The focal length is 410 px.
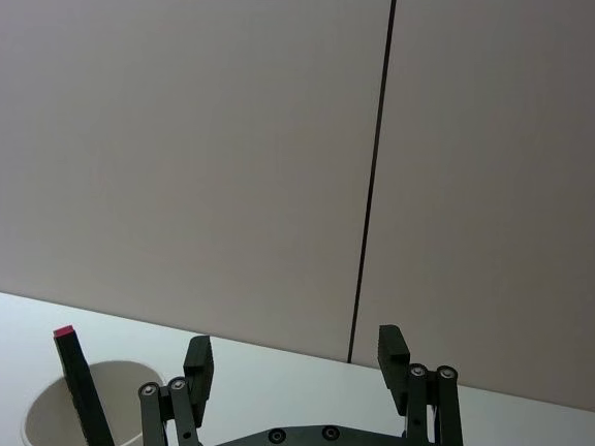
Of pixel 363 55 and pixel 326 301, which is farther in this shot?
pixel 326 301

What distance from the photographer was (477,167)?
444 mm

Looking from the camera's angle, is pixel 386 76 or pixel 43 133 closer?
pixel 386 76

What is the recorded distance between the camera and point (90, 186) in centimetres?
54.1

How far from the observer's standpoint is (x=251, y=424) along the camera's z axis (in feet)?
1.488

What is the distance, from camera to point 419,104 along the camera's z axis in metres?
0.433

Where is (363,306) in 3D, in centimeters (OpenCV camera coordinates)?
(8.5, 10.8, 52.8)

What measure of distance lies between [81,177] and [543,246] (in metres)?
0.582

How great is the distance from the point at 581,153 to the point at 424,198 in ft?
0.530

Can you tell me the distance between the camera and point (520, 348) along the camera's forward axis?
20.07 inches

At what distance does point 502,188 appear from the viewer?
0.446 metres

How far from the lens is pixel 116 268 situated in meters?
0.580

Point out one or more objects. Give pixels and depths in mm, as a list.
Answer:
- cup [70,424]: 322 mm

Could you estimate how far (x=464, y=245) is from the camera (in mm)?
476

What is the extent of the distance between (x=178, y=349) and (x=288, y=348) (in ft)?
0.498

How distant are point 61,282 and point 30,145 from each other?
0.209 m

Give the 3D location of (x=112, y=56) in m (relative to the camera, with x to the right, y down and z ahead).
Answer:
(-0.220, -0.198, 0.474)
